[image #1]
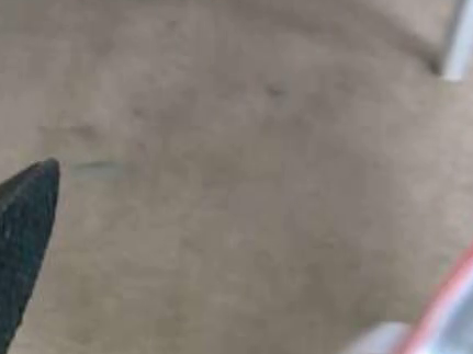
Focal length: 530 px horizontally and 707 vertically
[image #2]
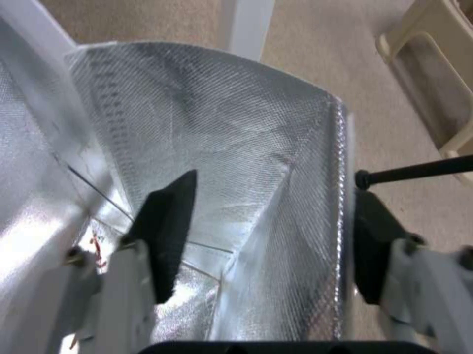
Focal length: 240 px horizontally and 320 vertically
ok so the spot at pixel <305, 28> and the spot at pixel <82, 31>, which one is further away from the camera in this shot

The spot at pixel <305, 28>

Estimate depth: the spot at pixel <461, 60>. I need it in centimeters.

51.7 cm

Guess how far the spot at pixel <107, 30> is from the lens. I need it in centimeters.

45.2 cm

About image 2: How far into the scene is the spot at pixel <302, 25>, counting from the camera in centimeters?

58.6 cm

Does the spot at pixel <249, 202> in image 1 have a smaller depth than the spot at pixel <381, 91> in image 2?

No

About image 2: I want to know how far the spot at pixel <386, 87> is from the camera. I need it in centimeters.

54.1 cm

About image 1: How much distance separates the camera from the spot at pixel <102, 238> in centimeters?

59.2 cm

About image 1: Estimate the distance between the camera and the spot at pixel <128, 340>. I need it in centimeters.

51.5 cm

